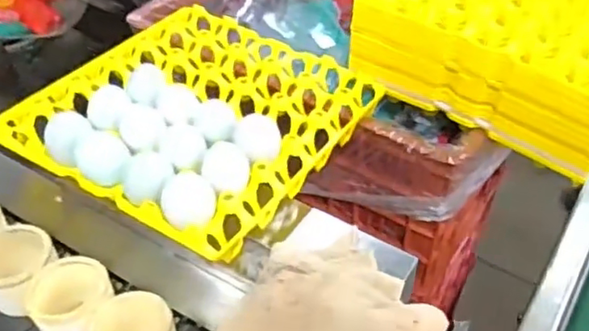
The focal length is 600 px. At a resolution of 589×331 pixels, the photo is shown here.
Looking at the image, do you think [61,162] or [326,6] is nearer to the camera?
[61,162]

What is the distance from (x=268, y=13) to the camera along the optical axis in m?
0.94

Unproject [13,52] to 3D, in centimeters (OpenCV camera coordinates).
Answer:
(-88.5, -35.4, 205.1)

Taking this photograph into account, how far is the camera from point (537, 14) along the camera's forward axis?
62.9 centimetres

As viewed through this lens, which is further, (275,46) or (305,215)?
(275,46)

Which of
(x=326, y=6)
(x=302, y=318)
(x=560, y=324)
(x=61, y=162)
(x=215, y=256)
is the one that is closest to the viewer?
(x=302, y=318)

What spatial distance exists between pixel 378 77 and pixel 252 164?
0.641 ft

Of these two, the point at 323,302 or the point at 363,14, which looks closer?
the point at 323,302

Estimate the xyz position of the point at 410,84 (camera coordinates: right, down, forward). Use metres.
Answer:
(0.127, -0.088, 0.650)

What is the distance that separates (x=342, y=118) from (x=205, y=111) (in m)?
0.14

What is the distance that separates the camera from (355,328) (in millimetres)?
394

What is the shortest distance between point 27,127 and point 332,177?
1.093 feet

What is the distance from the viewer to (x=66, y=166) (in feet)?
1.82

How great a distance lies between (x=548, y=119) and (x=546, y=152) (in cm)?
3.6

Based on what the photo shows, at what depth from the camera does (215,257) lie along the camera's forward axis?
1.655 feet

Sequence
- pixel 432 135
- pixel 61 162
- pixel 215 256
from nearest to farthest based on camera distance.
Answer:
pixel 215 256 < pixel 61 162 < pixel 432 135

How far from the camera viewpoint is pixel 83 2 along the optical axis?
1655 millimetres

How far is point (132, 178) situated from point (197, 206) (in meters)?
0.06

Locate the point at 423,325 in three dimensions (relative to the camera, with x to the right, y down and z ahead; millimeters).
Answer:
(91, 113, 410)

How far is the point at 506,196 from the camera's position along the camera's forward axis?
1.36 m

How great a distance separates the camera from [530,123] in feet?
1.92

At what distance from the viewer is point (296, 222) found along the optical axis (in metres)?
0.57

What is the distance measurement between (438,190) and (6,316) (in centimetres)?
42.8
